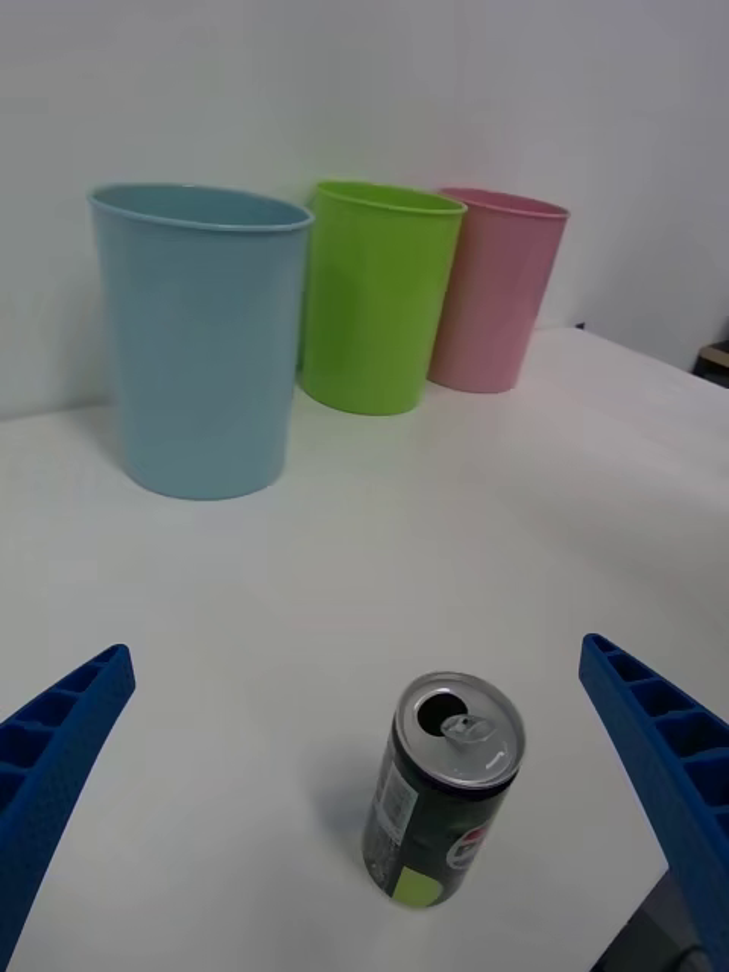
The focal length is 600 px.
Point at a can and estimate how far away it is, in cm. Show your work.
Location: (442, 790)
Endpoints: (379, 775), (498, 806)
Span in pixels = √((498 - 379)² + (806 - 775)²) = 123 px
True span ≈ 4.9 cm
Distance = focal length × true span / span in pixels = 600 × 4.9 / 123 = 23.9 cm
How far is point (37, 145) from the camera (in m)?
0.485
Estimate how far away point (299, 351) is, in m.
0.731
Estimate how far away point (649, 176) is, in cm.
101.4
